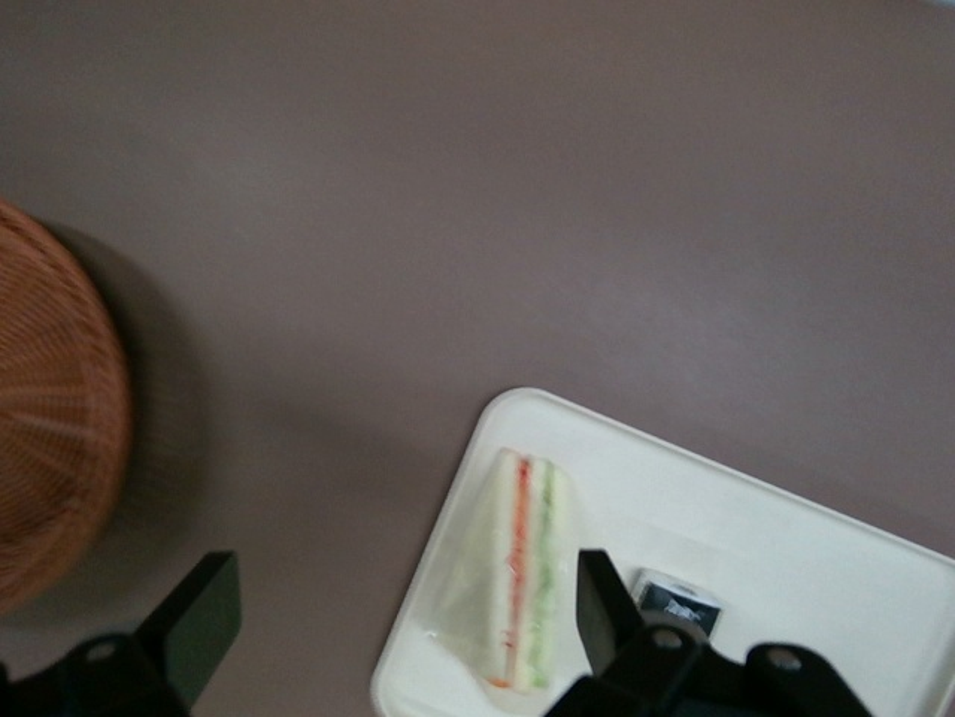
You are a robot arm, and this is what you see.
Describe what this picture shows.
A wrapped sandwich and a small black and silver item sit on a white tray, with part of a brown woven basket to the left and black gripper fingers at the bottom.

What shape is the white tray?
The white tray is a rectangle with rounded corners.

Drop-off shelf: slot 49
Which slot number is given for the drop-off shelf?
Slot 49

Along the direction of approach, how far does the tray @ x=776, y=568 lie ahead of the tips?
0.214 metres

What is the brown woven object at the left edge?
It is a wicker basket.

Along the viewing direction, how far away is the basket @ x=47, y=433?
0.400 metres

